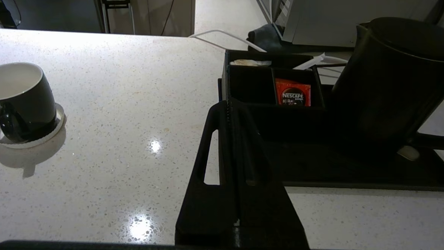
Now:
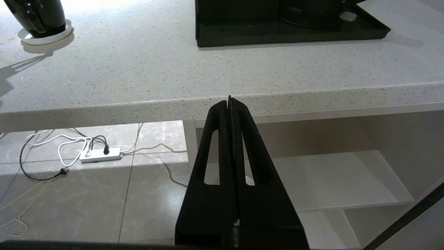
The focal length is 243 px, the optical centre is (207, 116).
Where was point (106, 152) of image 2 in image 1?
hidden
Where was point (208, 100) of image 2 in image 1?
out of view
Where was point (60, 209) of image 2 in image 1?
out of view
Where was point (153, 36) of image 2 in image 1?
[166, 149]
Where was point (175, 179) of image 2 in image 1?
hidden
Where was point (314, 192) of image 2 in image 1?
out of view
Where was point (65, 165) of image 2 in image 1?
hidden
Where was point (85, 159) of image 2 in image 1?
hidden
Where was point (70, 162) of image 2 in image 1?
hidden
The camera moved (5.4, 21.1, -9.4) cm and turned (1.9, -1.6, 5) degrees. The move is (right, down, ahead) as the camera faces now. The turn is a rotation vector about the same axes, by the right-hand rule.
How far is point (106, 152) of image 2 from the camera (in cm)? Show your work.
In image 1: hidden, so can't triangulate
Estimated depth ≈ 129.0 cm
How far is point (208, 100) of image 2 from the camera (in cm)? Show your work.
In image 1: out of view, so can't triangulate
Estimated depth ≈ 32.6 cm
